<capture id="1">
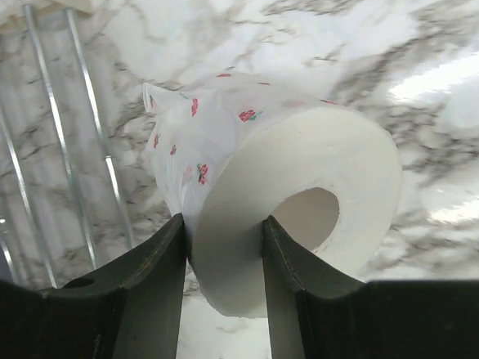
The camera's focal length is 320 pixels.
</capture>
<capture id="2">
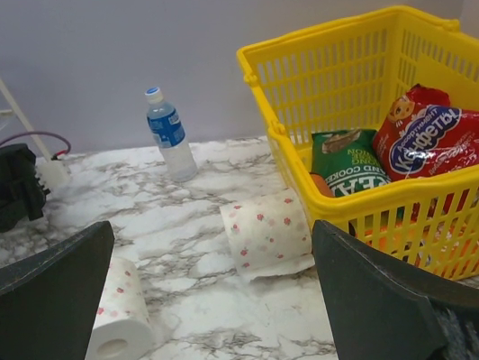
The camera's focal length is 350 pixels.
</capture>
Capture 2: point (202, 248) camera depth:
62.0 centimetres
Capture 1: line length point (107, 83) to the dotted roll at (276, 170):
26.2 centimetres
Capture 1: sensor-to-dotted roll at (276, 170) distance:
12.4 centimetres
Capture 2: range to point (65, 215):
76.9 centimetres
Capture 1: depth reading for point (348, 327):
4.3 centimetres
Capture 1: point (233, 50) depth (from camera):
28.4 centimetres
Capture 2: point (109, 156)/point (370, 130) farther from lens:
point (109, 156)
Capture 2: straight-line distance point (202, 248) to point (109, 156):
45.4 centimetres
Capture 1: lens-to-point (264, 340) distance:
33.1 centimetres
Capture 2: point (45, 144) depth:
96.9 centimetres
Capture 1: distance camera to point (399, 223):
27.5 centimetres
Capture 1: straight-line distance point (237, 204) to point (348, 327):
8.4 centimetres
